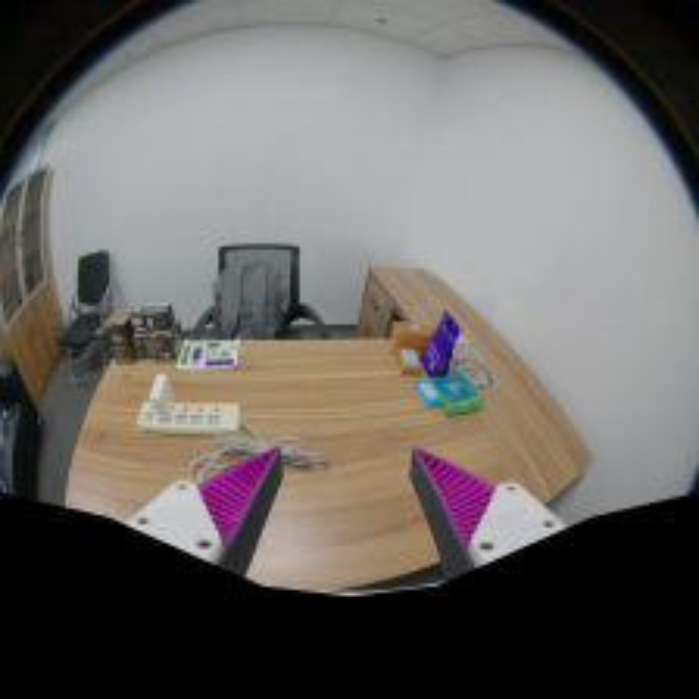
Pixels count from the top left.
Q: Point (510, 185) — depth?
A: Approx. 98.4 centimeters.
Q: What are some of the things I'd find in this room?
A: Desk, chairs, power strip, cable, boxes, backpack, cabinets
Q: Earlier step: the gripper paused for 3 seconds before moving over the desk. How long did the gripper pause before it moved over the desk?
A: 3 seconds
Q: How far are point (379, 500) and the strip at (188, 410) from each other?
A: Approx. 46.4 centimeters.
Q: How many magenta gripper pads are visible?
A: There are two magenta gripper pads.
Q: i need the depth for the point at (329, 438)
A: Approx. 59.9 centimeters.
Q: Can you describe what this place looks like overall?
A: It's an office with plain white walls and a light wood-grain desk seen through a fisheye lens. Various small items sit on the desk, with a mesh-backed chair behind it and a cabinet off to the left. Two gripper fingers with magenta ridged pads reach in from the bottom.
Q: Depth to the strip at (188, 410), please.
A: Approx. 53.9 centimeters.
